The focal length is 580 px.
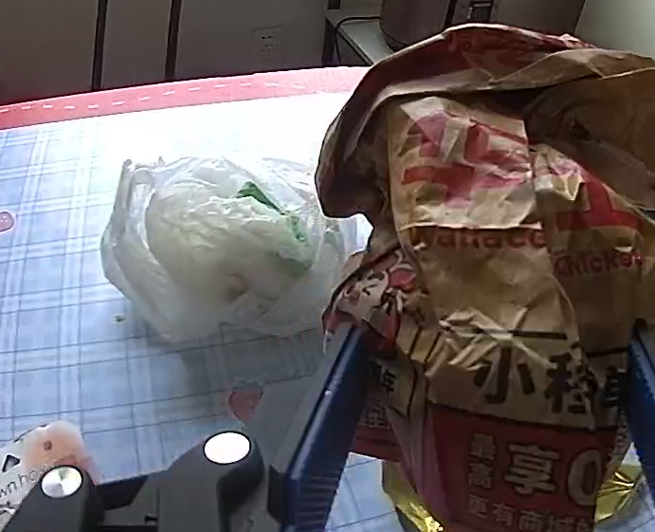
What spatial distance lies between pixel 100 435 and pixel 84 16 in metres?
1.202

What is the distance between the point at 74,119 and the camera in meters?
0.548

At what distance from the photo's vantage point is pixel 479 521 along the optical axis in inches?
4.19

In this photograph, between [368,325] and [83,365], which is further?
[83,365]

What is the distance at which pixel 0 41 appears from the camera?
3.829 feet

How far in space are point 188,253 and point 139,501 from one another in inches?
10.88

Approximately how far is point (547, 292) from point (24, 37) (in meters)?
1.444

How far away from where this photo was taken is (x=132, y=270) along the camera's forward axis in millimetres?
346

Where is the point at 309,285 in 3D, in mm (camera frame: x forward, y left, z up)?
(376, 12, -13)

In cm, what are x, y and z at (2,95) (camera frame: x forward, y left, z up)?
(126.8, 85.0, 37.8)

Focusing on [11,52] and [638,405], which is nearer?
[638,405]

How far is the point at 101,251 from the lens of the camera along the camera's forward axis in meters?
0.366

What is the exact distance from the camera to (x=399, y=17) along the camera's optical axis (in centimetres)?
121.9

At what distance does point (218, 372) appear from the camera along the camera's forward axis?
37.4 cm

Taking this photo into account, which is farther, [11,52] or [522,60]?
[11,52]

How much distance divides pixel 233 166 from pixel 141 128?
179mm

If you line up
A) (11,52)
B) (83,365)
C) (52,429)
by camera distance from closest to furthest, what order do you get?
(52,429), (83,365), (11,52)

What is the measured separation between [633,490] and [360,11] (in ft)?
4.683

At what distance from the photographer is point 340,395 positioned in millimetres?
102

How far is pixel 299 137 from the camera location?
544 millimetres

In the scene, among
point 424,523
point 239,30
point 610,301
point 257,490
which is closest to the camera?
point 257,490

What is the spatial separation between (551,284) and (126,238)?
0.983 ft

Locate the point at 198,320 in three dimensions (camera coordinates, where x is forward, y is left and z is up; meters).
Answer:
(0.362, 0.082, -0.034)
